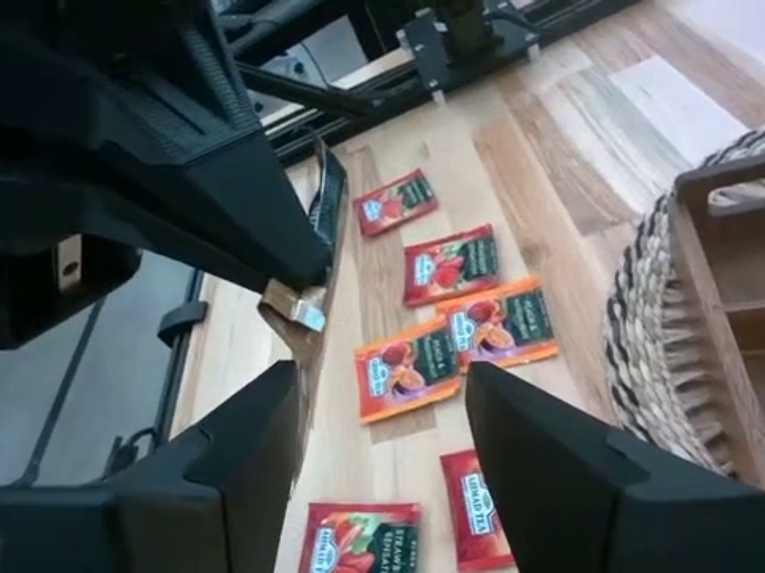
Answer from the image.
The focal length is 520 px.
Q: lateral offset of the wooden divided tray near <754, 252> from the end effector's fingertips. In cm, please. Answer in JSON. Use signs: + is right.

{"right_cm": 22.6}

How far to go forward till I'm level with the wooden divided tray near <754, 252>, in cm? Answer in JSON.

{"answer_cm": 18.1}

